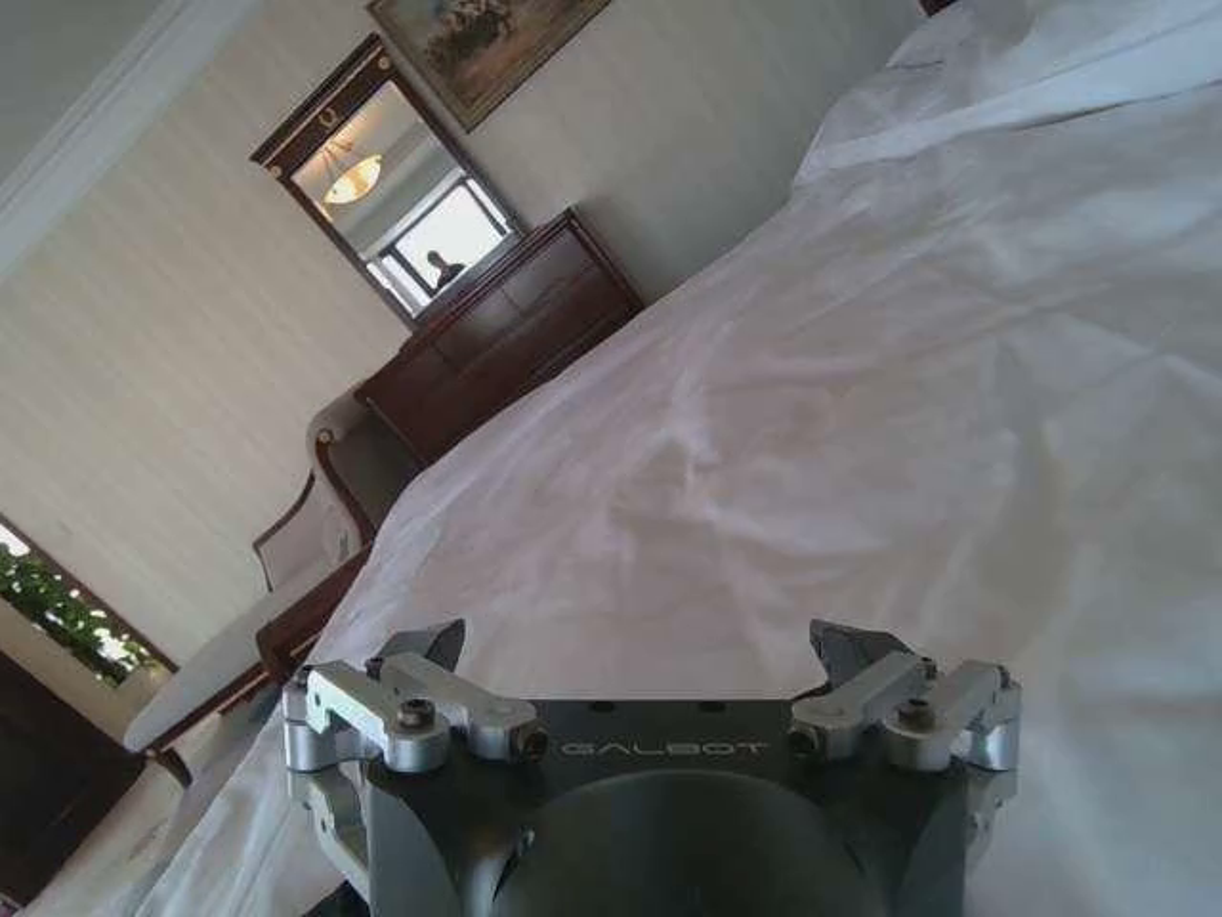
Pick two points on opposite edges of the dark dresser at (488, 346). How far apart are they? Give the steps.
Real span: about 112.9 cm
Edges: (389, 424), (606, 255)
Apparent span = sqrt((606 - 389)^2 + (424 - 255)^2) = 275 px
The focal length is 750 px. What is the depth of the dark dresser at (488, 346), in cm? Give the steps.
Depth = focal length * real span / apparent span = 750 * 112.9 / 275 = 307.9 cm
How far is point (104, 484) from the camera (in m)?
3.763
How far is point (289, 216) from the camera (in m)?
3.290
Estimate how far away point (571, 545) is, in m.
0.655
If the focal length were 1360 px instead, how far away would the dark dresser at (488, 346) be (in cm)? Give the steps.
Depth = focal length * real span / apparent span = 1360 * 112.9 / 275 = 558.3 cm
